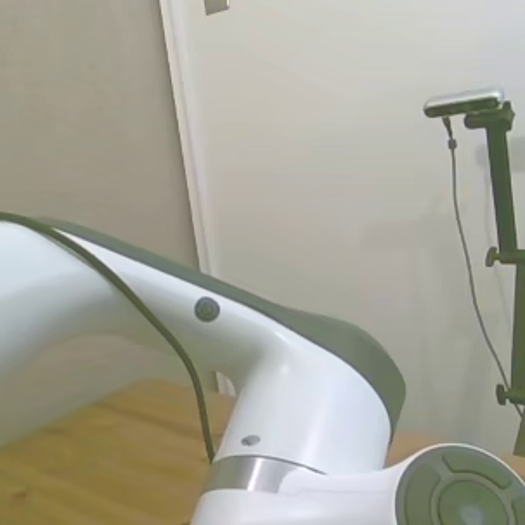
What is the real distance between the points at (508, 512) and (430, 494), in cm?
3.5
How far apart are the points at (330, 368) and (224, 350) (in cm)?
6.3
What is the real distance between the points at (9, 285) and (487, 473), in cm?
23.8
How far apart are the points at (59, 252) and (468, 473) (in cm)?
22.6
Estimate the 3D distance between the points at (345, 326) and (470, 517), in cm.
13.7
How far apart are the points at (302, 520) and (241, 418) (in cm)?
7.8
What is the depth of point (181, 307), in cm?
37.8
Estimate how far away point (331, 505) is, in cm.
31.9
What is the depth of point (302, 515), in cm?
32.3
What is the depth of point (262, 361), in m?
0.397
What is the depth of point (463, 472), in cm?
30.8
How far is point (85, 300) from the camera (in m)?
0.352
